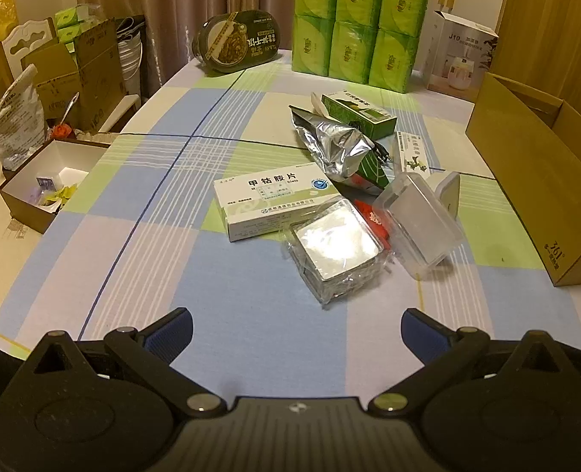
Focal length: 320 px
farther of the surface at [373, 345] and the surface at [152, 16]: the surface at [152, 16]
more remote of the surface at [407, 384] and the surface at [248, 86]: the surface at [248, 86]
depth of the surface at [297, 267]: 28.8 cm
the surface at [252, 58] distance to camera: 61.2 cm
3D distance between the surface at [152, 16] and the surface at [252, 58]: 115.9 cm
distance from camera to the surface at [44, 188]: 70.9 cm
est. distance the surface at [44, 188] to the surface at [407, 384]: 99.1 cm
